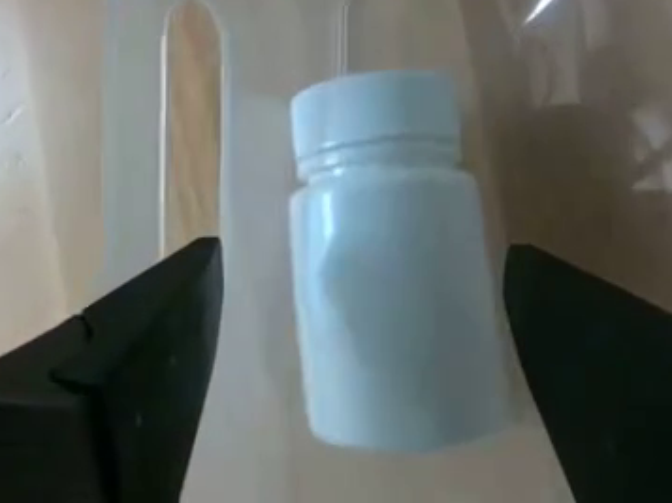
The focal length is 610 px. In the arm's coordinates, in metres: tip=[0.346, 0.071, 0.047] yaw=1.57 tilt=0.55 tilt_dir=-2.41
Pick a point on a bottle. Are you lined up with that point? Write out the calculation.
Bottle: at (403, 340)
Going straight down, the gripper lands at: (382, 272)
Error right in the picture ≈ 0.004 m
Error up in the picture ≈ -0.013 m
Picture right, in the arm's axes = (cos(yaw), sin(yaw)) = (cos(1.57), sin(1.57)) = (0.001, 1.000)
Picture up, in the arm's axes = (-sin(yaw), cos(yaw)) = (-1.000, 0.001)
Move = error right · picture right + error up · picture up = 0.004 · (0.001, 1.000) + (-0.013) · (-1.000, 0.001) = (0.013, 0.004) m
New position = tip + move = (0.346, 0.071) + (0.013, 0.004) = (0.359, 0.075) m
Length of the move = √(0.013² + 0.004²) = 0.014 m
Lined up (within 0.02 m)? 0.014 < 0.02, so yes
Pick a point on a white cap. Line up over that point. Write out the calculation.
White cap: at (358, 108)
Going straight down, the gripper lands at: (382, 272)
Error right in the picture ≈ -0.005 m
Error up in the picture ≈ 0.031 m
Picture right, in the arm's axes = (cos(yaw), sin(yaw)) = (cos(1.57), sin(1.57)) = (0.001, 1.000)
Picture up, in the arm's axes = (-sin(yaw), cos(yaw)) = (-1.000, 0.001)
Move = error right · picture right + error up · picture up = -0.005 · (0.001, 1.000) + 0.031 · (-1.000, 0.001) = (-0.031, -0.005) m
New position = tip + move = (0.346, 0.071) + (-0.031, -0.005) = (0.315, 0.066) m
Length of the move = √((-0.031)² + (-0.005)²) = 0.031 m
Lined up before moving (within 0.02 m)? 0.031 ≥ 0.02, so no
